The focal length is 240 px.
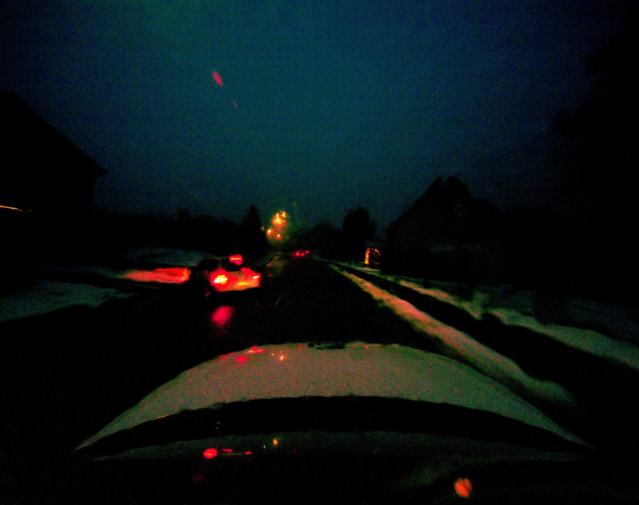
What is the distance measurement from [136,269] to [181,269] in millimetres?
4175

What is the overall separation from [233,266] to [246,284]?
77 centimetres

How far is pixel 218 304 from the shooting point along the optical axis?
24.6ft

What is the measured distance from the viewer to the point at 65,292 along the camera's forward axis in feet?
22.9

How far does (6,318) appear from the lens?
5055 millimetres

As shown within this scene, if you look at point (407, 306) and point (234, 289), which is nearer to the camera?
point (407, 306)

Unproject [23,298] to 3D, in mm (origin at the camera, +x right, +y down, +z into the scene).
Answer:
(-7853, 1215, 6237)

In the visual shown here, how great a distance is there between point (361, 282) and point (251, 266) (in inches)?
209

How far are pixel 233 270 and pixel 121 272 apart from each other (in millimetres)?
9987

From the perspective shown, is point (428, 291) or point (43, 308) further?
point (428, 291)

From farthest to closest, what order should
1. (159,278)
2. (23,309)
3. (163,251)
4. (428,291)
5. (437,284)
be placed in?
(163,251) → (159,278) → (437,284) → (428,291) → (23,309)

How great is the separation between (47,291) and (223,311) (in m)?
4.98

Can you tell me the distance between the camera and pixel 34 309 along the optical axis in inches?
228

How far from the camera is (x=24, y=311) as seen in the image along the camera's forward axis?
554 centimetres

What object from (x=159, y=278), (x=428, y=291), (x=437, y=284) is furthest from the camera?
(x=159, y=278)

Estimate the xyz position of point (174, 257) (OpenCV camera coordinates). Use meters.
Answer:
(-10.74, 0.44, 17.18)

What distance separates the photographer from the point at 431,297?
7833 millimetres

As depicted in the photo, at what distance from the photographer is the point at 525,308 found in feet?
19.7

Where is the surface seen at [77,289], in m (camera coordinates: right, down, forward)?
(-7.52, 1.16, 7.30)

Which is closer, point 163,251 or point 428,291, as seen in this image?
point 428,291

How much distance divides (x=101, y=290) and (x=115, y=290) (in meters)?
0.41

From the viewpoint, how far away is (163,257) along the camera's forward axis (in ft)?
54.0

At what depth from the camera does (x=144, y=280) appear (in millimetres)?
11555
